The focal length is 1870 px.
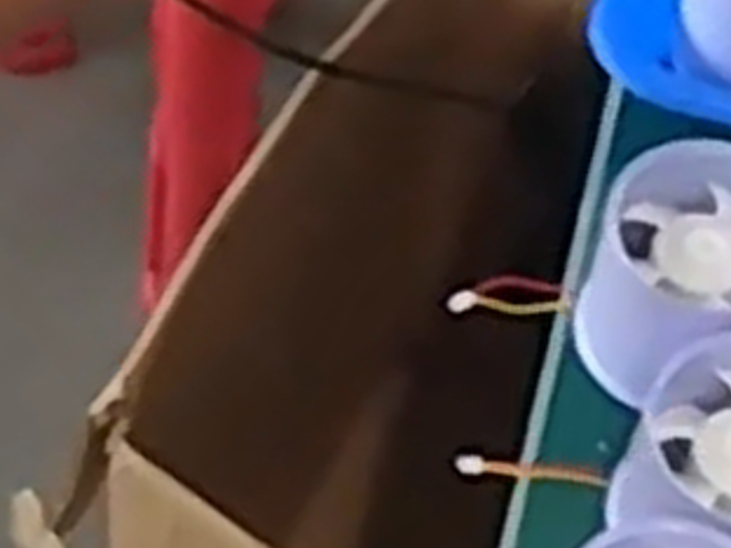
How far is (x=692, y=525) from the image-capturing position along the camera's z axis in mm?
426

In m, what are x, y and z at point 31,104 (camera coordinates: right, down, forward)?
(-0.266, -0.135, 1.481)

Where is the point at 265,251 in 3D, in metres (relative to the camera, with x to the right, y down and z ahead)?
(-0.056, -0.013, 1.055)

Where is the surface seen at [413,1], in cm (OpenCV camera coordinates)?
(2.6, -14.9, 102.2)

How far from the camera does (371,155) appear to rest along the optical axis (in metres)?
1.031

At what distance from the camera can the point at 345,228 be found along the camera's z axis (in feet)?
3.500

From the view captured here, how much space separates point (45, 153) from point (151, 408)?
0.455 metres

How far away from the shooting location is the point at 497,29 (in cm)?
102.8

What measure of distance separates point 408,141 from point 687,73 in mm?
491

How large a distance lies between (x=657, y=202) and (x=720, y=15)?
8.6 centimetres

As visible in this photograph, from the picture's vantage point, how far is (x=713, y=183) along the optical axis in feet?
1.595

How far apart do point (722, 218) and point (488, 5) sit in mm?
560

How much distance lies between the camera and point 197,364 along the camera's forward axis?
109.5cm

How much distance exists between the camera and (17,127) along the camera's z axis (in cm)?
148.0

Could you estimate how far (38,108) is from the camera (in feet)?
4.881

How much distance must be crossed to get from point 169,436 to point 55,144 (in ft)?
1.467

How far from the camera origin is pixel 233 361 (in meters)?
1.108
